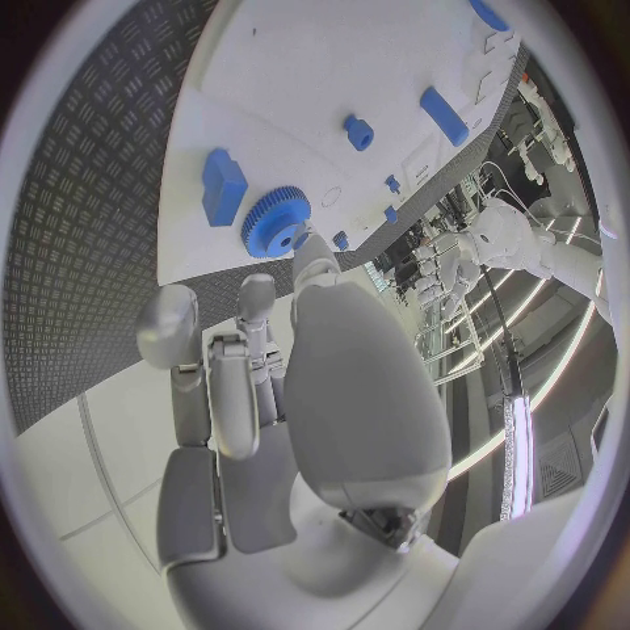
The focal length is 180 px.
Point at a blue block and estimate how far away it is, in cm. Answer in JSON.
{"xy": [225, 188], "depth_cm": 5.9}
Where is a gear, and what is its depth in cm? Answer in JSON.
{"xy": [277, 219], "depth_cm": 11.9}
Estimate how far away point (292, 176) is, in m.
0.11
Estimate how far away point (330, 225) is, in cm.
21.3
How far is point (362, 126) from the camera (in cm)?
7.0
